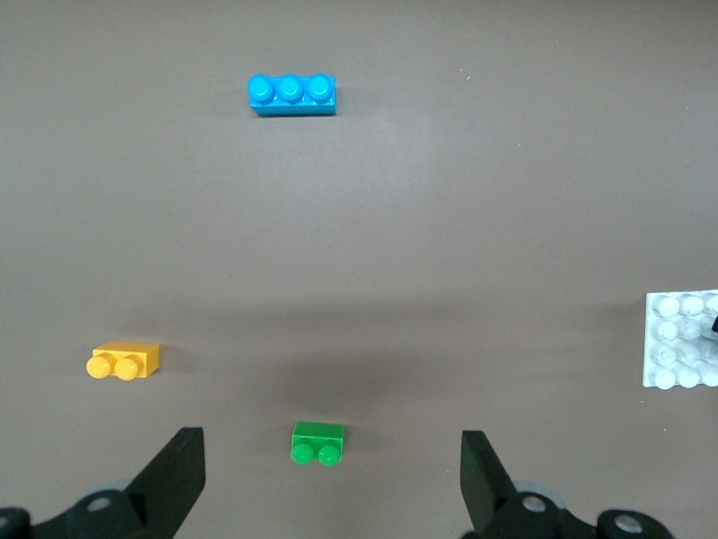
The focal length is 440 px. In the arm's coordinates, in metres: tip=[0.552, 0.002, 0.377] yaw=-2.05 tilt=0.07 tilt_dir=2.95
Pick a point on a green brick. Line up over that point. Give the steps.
Green brick: at (315, 440)
Where the gripper would land: (347, 276)
Gap right in the image ≈ -0.043 m
Gap up in the image ≈ -0.196 m
Image right, in the arm's axes = (cos(yaw), sin(yaw)) = (cos(-2.05), sin(-2.05)) = (-0.461, -0.887)
Image up, in the arm's axes = (-sin(yaw), cos(yaw)) = (0.887, -0.461)
Move = gap right × image right + gap up × image up = -0.043 × (-0.461, -0.887) + (-0.196) × (0.887, -0.461) = (-0.154, 0.128) m
New position = tip + move = (0.552, 0.002) + (-0.154, 0.128) = (0.398, 0.130) m
Distance to move = √((-0.154)² + 0.128²) = 0.200 m
Lined up before moving (within 0.02 m)? 0.200 ≥ 0.02, so no
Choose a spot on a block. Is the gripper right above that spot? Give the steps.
Block: at (290, 94)
Where the gripper would land: (347, 276)
Gap right in the image ≈ -0.056 m
Gap up in the image ≈ 0.204 m
Image right, in the arm's axes = (cos(yaw), sin(yaw)) = (cos(-2.05), sin(-2.05)) = (-0.461, -0.887)
Image up, in the arm's axes = (-sin(yaw), cos(yaw)) = (0.887, -0.461)
Move = gap right × image right + gap up × image up = -0.056 × (-0.461, -0.887) + 0.204 × (0.887, -0.461) = (0.207, -0.044) m
New position = tip + move = (0.552, 0.002) + (0.207, -0.044) = (0.759, -0.042) m
Distance to move = √(0.207² + (-0.044)²) = 0.212 m
Lined up (within 0.02 m)? 0.212 ≥ 0.02, so no
